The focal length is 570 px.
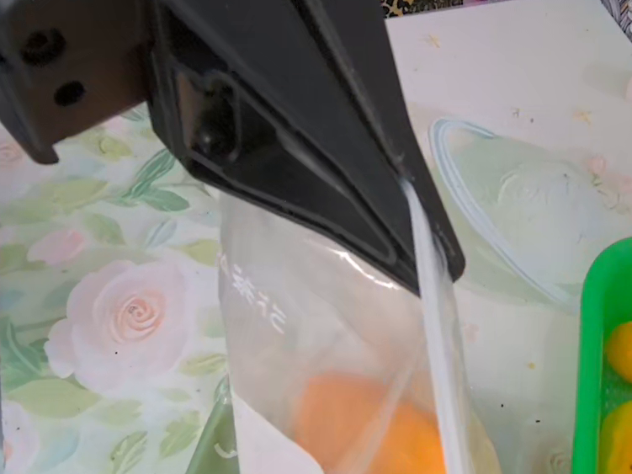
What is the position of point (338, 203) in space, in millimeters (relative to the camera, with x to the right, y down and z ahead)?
(7, -8, 154)

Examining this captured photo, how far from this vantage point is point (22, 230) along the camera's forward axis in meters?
0.580

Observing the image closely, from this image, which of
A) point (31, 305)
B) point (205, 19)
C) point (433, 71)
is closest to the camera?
point (205, 19)

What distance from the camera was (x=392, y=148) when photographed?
0.441ft

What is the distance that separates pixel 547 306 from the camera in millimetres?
476

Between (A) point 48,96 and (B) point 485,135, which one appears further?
(B) point 485,135

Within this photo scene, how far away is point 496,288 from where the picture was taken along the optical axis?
49.4 centimetres

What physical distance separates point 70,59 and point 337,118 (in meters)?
0.051

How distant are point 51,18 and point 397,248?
76 millimetres

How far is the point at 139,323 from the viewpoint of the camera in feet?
1.685

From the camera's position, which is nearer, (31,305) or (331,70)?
(331,70)

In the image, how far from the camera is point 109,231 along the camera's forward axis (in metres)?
0.571

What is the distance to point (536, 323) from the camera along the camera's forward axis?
0.469 m

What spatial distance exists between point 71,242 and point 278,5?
18.84 inches

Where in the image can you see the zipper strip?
(451, 390)

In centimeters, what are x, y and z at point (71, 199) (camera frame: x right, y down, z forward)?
(-20.3, -2.6, 59.5)

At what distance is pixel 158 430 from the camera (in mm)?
460

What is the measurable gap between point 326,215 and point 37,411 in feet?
1.333
